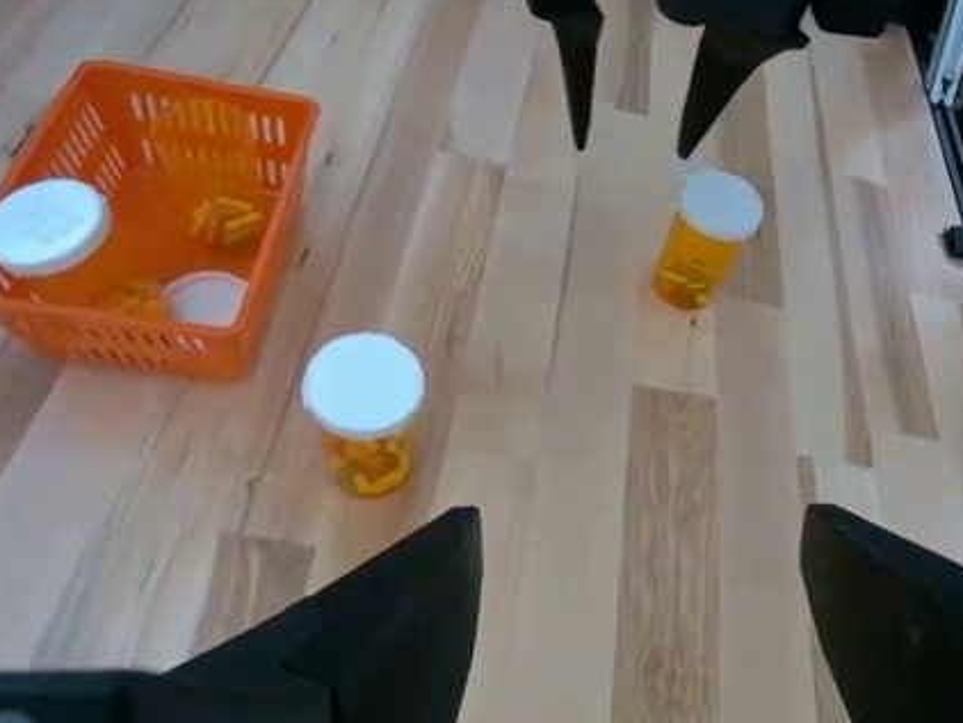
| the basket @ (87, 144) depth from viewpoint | 14 inches |
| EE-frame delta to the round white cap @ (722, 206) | 2 inches right, 1 inch up, 12 inches forward |
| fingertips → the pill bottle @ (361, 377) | 8 inches |
